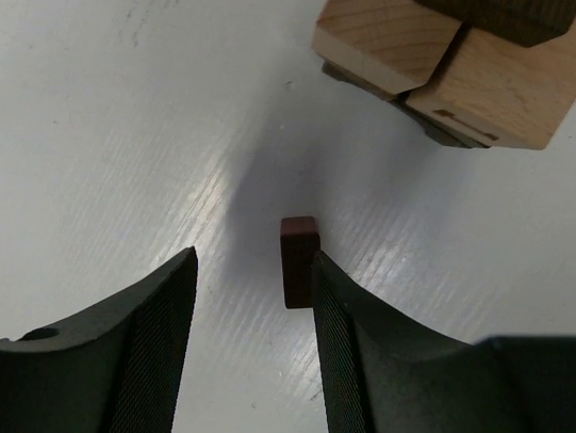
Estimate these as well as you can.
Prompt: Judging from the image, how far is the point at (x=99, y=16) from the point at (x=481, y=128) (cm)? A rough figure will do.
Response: The distance is about 15 centimetres.

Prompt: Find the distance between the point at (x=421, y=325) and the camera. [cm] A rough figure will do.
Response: That's 9 centimetres.

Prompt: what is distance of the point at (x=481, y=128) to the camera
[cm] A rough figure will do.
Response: The camera is 11 centimetres from the point at (x=481, y=128).

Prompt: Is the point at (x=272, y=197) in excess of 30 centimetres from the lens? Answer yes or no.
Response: no

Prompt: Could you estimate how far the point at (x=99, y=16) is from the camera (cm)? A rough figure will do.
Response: Depth: 17 centimetres.

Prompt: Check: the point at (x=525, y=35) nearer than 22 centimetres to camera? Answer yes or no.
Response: yes

